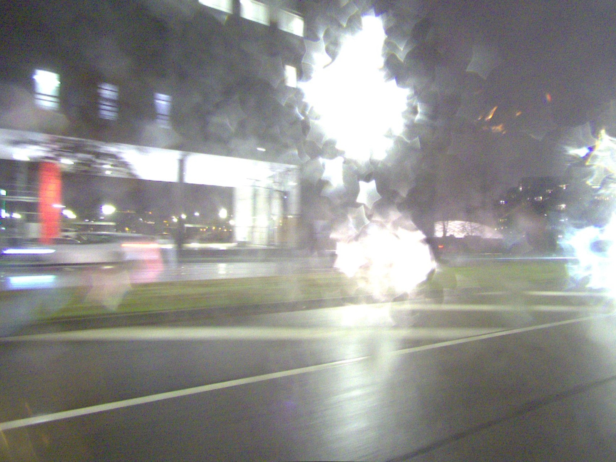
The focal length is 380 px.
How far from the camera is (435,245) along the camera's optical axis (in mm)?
16600

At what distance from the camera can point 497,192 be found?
3378 cm

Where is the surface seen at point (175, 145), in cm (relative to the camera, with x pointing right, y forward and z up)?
(-939, 2761, 586)

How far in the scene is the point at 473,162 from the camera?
34.2 meters

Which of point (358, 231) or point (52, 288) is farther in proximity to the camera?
point (358, 231)

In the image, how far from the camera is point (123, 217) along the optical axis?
25.8m

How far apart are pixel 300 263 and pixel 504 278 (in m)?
6.16

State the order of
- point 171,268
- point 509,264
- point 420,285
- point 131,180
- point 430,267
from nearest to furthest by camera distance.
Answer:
point 420,285
point 430,267
point 171,268
point 509,264
point 131,180

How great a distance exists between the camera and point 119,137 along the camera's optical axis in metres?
19.4

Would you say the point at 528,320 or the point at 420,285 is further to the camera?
the point at 420,285

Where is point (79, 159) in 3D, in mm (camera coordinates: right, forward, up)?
(-10726, 18440, 3239)

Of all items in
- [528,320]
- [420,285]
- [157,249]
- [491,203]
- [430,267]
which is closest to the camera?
[528,320]

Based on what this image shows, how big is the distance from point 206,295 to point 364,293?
326cm

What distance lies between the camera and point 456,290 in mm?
9427

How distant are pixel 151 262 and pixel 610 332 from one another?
16098mm

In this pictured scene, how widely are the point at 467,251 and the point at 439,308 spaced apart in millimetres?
32849

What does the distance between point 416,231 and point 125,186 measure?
27.7 metres

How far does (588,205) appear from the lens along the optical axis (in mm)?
43357

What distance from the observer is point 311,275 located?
10.8 m

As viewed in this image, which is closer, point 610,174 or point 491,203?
point 491,203

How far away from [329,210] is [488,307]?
26425 millimetres

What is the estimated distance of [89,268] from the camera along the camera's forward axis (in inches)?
617

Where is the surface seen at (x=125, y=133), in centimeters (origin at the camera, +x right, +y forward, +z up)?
(-917, 1961, 469)
